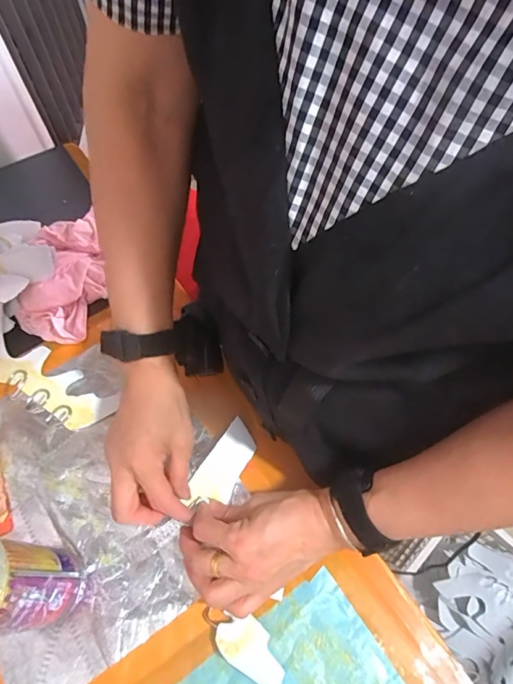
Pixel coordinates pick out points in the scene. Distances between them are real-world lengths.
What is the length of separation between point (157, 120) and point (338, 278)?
205 millimetres

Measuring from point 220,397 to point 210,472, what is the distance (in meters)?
0.074

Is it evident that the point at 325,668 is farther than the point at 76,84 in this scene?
No

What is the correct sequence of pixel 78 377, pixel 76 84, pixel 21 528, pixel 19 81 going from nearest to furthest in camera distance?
pixel 21 528 → pixel 78 377 → pixel 19 81 → pixel 76 84

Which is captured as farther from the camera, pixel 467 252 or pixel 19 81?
pixel 19 81

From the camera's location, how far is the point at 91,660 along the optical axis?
357mm

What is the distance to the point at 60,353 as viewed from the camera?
1.692 feet

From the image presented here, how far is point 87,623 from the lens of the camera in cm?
37.3

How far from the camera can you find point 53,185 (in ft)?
2.404

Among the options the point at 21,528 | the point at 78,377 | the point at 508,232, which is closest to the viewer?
the point at 508,232

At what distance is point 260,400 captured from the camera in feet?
1.148

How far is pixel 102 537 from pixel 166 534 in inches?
2.36

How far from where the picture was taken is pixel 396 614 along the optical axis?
36.3 cm

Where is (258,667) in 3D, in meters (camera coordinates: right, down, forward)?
(0.002, 0.252, 0.333)

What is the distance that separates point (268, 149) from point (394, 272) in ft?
0.250

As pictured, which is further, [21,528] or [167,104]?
[21,528]

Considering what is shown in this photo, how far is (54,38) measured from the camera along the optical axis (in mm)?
924

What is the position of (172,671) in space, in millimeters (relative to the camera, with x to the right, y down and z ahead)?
(-68, 266, 349)

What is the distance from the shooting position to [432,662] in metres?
0.345

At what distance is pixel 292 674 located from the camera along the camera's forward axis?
1.123 feet

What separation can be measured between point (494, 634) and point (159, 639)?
0.699m

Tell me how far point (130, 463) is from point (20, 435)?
0.178 metres

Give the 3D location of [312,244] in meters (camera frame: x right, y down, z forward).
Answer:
(0.026, -0.044, 0.205)
